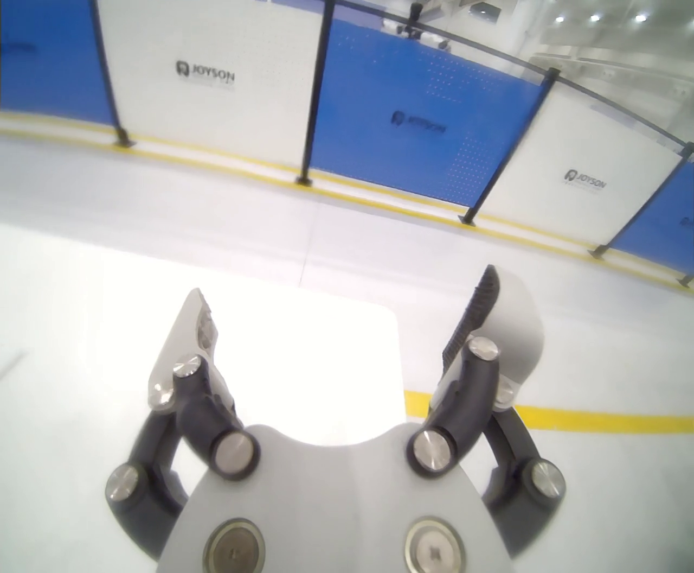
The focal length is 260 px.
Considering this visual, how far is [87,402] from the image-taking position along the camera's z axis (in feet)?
0.935

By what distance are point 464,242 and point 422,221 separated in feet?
1.134

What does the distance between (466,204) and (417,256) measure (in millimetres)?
894

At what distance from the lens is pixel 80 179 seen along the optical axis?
1558 millimetres

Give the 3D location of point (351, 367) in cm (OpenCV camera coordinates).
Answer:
(1.2, 13.7, 39.1)

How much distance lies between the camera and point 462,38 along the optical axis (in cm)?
151.2

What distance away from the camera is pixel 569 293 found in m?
1.793

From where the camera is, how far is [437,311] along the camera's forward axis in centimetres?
141.4

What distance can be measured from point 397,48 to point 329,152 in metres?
0.772

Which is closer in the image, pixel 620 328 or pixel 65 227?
pixel 65 227

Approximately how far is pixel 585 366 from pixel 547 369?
11.72 inches

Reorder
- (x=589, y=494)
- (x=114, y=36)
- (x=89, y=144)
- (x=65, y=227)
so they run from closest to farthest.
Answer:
(x=589, y=494), (x=65, y=227), (x=114, y=36), (x=89, y=144)

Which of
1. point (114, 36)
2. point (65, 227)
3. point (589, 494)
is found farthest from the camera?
point (114, 36)

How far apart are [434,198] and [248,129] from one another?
155.6 centimetres

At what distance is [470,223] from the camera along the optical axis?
2156 millimetres

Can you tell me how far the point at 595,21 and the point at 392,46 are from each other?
5.516 feet

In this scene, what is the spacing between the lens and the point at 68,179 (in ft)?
5.044

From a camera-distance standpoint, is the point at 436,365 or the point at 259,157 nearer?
the point at 436,365

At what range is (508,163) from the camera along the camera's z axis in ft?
6.446

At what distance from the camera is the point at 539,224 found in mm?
2320

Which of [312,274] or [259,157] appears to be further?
[259,157]

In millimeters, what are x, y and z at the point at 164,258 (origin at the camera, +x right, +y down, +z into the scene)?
(-893, -89, 1277)

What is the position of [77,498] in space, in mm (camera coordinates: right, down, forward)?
(-261, 218, 222)
